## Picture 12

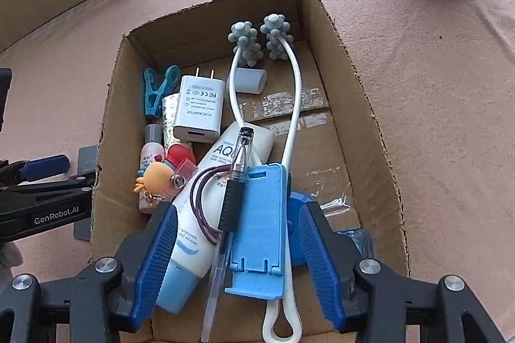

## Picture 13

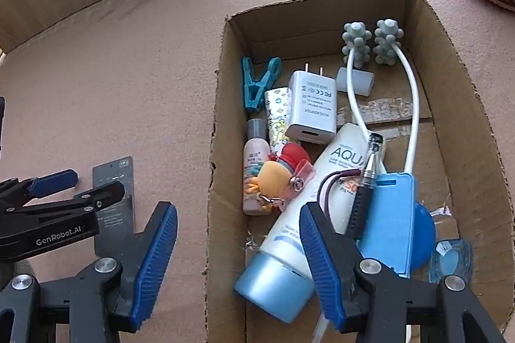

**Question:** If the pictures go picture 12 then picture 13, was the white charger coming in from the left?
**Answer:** yes

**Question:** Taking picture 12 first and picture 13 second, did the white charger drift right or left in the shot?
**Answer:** right

